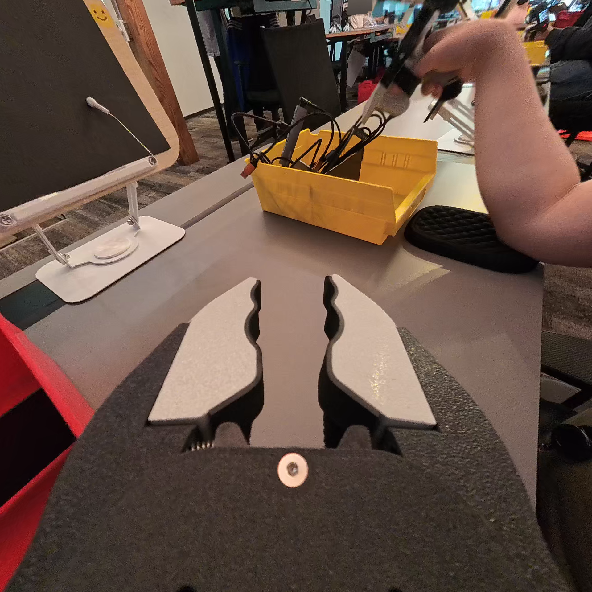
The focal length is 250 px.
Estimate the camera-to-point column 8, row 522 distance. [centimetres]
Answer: 20.3
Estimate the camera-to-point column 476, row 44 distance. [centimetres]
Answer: 32.0
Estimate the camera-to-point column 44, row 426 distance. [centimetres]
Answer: 20.9
